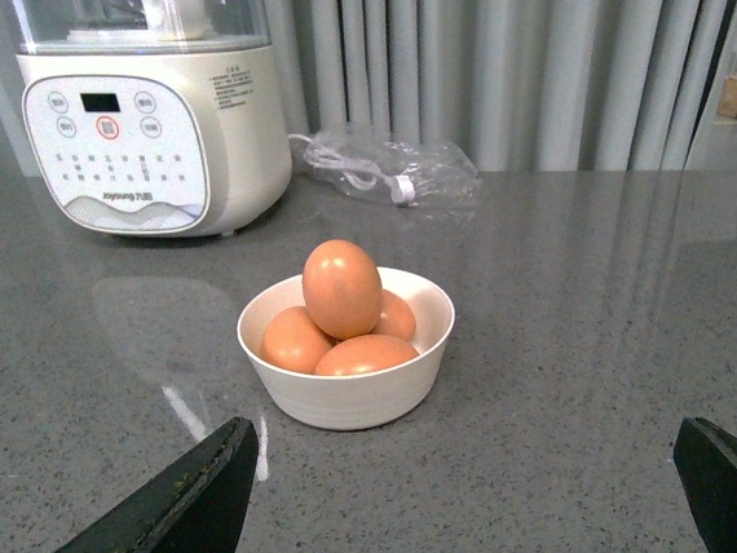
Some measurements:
(1) How far is the bowl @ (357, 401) from me, looking through this camera?
(A) 2.9 inches
(B) 6.6 inches
(C) 9.9 inches
(D) 4.4 inches
Solution: (C)
(2) How far to the side of the end effector does the bowl lie?
(A) 1.4 inches right
(B) 1.4 inches left
Solution: (B)
